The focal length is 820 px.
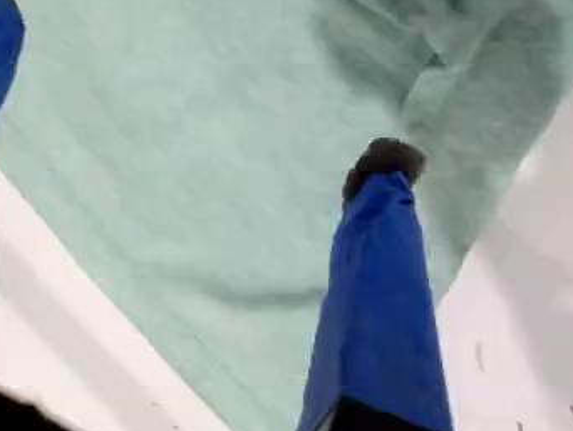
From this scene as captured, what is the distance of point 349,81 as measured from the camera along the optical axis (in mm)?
249

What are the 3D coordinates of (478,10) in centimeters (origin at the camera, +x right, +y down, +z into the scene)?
(5.1, -5.5, 21.7)

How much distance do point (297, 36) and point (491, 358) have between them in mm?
123

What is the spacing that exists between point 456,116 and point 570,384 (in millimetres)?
97

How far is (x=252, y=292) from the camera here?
0.31 m

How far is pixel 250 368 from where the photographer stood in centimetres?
33.1

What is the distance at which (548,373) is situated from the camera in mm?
262

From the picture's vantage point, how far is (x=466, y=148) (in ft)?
0.78

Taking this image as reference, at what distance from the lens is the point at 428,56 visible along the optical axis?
0.23m

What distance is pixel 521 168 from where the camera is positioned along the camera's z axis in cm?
23.4

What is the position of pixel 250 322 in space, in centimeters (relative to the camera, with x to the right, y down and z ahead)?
(-1.4, 4.2, 32.0)

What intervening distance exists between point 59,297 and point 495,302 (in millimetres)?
213

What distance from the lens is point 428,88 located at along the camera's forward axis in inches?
9.23

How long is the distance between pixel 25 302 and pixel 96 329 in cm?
3.9

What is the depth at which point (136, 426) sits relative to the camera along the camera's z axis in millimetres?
401

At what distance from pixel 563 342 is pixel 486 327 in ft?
0.08

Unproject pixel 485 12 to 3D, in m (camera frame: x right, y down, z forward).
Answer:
(0.053, -0.054, 0.216)
